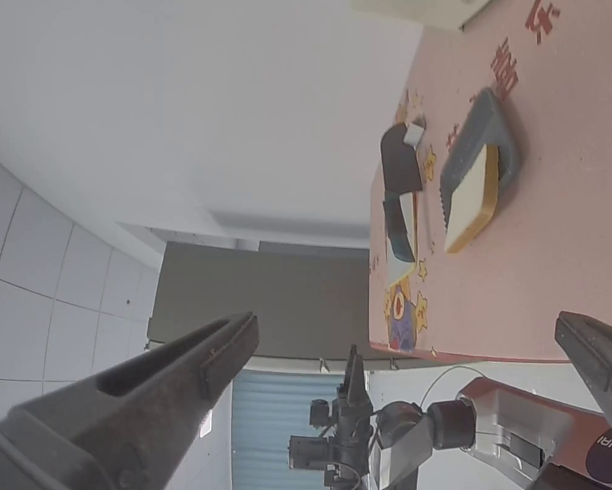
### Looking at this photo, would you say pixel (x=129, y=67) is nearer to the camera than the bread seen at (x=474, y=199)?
No

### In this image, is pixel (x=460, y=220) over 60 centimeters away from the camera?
No

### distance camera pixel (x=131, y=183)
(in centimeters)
147.5 centimeters

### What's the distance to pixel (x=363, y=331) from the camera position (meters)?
1.403 meters

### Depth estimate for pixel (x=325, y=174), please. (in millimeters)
1171 millimeters

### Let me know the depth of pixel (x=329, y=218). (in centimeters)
157.1 centimeters

